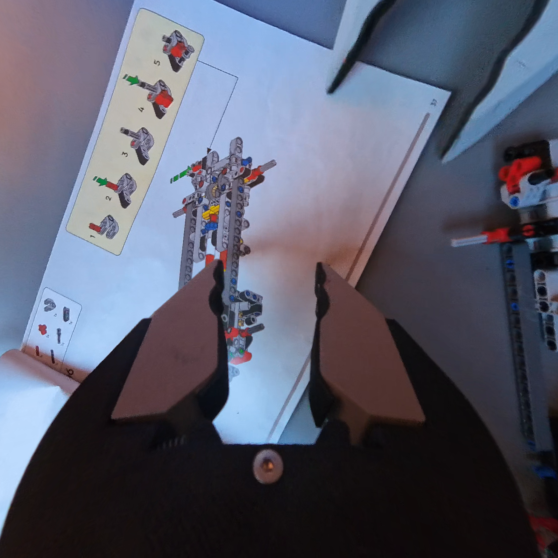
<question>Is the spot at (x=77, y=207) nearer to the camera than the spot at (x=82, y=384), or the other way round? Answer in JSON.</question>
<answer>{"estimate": "spot at (x=82, y=384)"}</answer>
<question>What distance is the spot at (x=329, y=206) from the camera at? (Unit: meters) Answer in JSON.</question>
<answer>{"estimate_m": 0.158}</answer>
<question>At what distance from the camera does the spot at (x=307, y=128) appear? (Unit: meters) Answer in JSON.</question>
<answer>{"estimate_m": 0.158}</answer>
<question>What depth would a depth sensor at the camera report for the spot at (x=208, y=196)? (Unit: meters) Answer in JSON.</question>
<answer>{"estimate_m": 0.164}</answer>
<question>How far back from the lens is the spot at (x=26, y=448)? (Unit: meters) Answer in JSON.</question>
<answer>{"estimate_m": 0.165}</answer>
